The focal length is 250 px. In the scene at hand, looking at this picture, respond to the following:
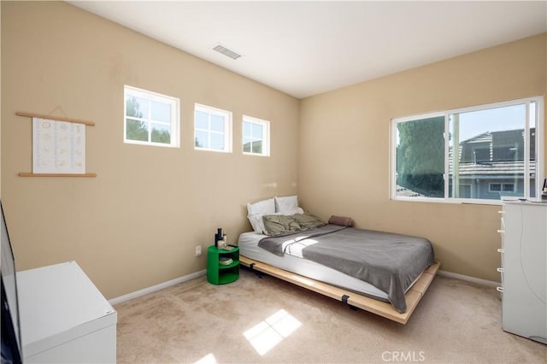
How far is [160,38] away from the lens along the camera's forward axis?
2.84 meters

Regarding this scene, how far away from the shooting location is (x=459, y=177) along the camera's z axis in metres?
3.31

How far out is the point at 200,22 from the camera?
256cm

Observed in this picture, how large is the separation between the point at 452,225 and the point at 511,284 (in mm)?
1267

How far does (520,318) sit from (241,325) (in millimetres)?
2328

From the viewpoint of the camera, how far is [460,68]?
319 centimetres

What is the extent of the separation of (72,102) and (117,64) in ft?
1.99

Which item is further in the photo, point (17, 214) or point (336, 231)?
point (336, 231)

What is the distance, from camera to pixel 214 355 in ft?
6.02

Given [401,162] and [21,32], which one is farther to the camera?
[401,162]

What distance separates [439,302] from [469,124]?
2.26 m

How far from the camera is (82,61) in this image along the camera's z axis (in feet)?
7.77

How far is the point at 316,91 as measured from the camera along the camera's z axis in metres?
4.53

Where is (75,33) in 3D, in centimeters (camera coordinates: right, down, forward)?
(-185, -139, 233)

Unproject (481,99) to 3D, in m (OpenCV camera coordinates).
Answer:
(2.57, -1.02, 3.07)

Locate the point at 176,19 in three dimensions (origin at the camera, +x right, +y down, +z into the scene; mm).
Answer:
(-983, -1649, 2516)

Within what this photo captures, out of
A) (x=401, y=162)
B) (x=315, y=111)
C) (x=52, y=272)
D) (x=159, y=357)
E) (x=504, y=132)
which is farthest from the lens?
(x=315, y=111)

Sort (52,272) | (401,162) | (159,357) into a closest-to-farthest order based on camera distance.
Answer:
(52,272) < (159,357) < (401,162)

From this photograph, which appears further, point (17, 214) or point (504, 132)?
point (504, 132)

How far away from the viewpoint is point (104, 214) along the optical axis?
2.50m

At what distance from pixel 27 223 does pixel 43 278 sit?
1.26 metres

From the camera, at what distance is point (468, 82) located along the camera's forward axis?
10.3ft

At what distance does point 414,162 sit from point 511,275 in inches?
75.7
